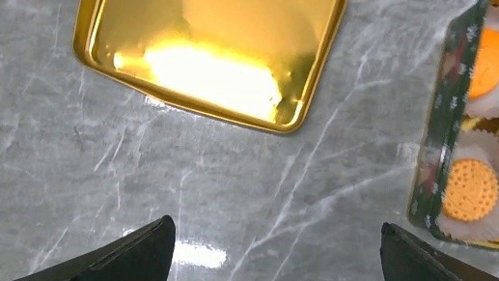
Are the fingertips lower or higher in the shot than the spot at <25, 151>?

lower

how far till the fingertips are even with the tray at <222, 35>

18.4 cm

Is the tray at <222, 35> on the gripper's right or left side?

left

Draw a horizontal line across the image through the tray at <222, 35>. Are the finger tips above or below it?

below

